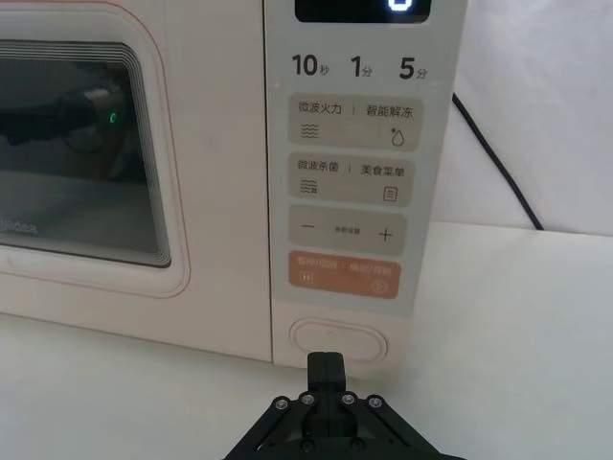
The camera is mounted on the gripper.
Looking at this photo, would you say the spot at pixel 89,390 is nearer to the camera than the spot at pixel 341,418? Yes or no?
no

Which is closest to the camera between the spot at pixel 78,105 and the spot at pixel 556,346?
the spot at pixel 78,105

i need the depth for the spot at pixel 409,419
0.227 metres

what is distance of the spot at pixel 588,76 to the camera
0.375 metres

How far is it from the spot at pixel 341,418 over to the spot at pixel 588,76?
0.424 metres

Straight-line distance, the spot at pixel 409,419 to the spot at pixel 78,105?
0.256 metres

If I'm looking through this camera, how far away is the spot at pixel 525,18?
0.365 metres

